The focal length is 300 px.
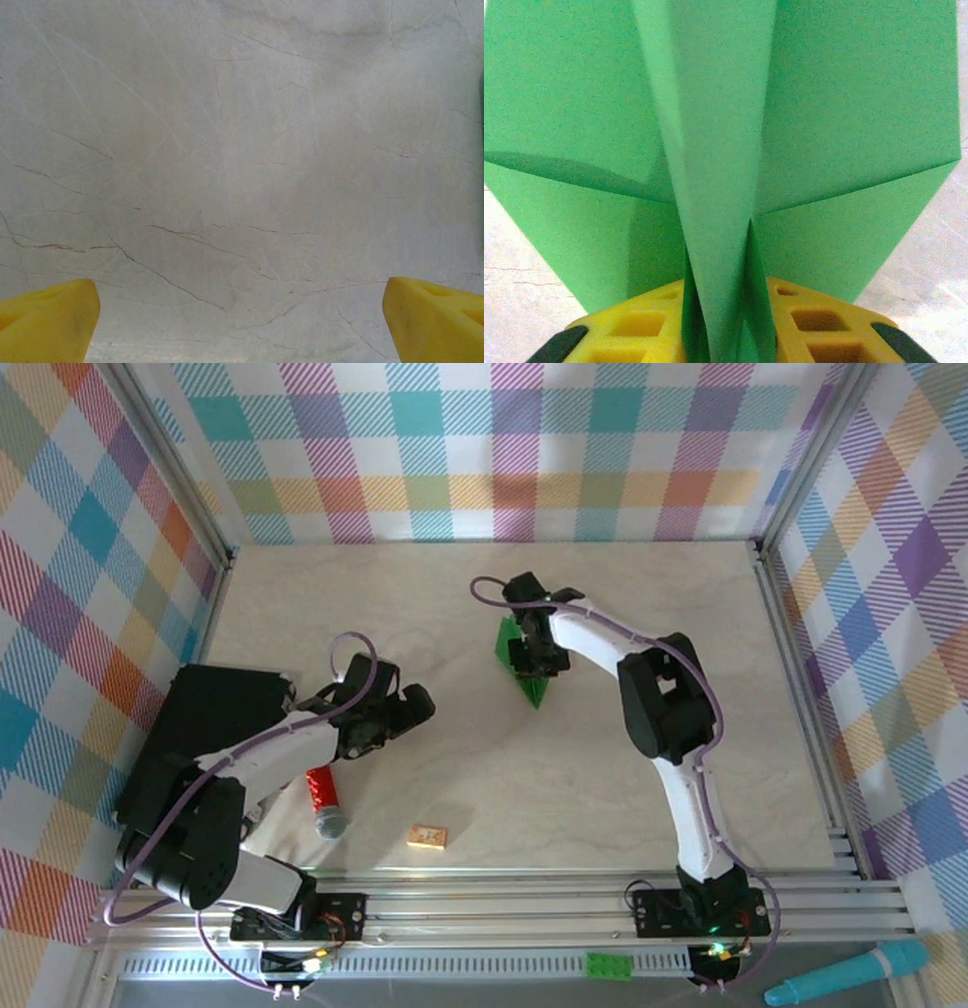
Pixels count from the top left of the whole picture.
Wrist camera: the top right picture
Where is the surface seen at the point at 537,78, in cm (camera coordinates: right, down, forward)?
(-5.2, -2.9, 8.2)

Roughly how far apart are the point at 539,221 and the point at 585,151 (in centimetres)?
2.7

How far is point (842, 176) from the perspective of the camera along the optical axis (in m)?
0.083

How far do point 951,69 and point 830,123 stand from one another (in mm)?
29

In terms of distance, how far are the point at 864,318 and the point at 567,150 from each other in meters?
0.087

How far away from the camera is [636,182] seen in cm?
8.5

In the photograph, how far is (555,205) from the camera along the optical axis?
0.288ft

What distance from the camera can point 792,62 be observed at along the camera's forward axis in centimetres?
7.7

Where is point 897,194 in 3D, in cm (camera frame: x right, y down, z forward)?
(4.9, 0.3, 8.2)

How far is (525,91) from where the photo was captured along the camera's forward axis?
0.270ft

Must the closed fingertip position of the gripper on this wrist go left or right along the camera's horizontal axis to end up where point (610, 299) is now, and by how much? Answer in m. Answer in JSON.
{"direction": "left", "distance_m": 0.038}

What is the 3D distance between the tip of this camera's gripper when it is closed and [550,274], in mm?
59

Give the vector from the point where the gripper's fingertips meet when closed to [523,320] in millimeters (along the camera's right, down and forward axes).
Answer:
(-71, 13, 10)

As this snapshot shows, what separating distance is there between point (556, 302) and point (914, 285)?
11.5cm

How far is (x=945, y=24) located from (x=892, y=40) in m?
0.011

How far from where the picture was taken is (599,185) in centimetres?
8.5

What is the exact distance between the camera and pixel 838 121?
0.257 feet

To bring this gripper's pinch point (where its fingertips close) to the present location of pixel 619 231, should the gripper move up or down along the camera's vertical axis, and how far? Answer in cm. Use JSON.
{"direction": "up", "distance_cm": 2.0}

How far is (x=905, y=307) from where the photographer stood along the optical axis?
91mm

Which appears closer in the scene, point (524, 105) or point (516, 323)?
point (524, 105)

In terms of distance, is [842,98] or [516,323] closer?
[842,98]

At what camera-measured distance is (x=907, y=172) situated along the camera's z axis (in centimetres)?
8.1

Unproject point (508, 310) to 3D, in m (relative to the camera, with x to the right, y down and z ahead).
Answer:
(-0.074, 0.044, 0.102)

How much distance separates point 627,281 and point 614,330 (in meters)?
0.029
